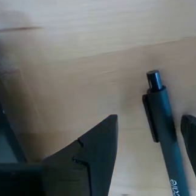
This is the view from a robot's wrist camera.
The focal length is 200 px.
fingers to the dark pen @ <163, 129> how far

13 mm

